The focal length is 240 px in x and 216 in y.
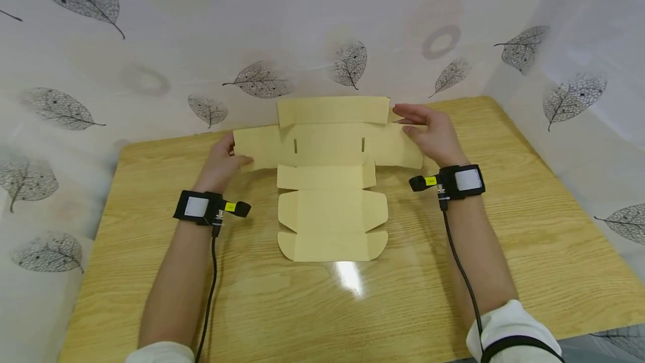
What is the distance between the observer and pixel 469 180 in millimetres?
364

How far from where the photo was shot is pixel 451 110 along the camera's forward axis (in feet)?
2.056

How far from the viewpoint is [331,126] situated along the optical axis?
0.493 m

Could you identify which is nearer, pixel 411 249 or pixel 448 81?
pixel 411 249

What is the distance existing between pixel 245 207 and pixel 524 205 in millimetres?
565

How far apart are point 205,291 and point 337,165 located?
35.7cm

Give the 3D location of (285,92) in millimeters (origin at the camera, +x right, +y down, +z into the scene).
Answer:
(-84, -221, 533)

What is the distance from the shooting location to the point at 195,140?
2.008 feet

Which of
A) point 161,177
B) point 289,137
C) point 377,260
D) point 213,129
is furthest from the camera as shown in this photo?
point 213,129

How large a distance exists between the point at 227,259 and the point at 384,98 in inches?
17.72

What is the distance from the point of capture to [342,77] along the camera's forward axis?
51.6 centimetres

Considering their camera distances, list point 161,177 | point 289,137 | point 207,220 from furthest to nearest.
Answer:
point 161,177 → point 289,137 → point 207,220

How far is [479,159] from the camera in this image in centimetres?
55.0

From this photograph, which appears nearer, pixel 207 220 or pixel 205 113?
pixel 207 220

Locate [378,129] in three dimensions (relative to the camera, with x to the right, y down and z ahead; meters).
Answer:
(0.114, -0.117, 0.486)

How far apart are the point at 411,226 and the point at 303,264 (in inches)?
9.06

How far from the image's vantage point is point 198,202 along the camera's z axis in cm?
37.1

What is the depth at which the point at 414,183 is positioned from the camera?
1.417ft

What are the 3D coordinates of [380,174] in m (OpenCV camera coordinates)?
(0.131, -0.017, 0.542)

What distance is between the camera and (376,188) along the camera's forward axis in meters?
0.508

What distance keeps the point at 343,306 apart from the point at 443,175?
0.994 feet

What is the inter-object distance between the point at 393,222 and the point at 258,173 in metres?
0.324

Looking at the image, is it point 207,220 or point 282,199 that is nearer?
point 207,220
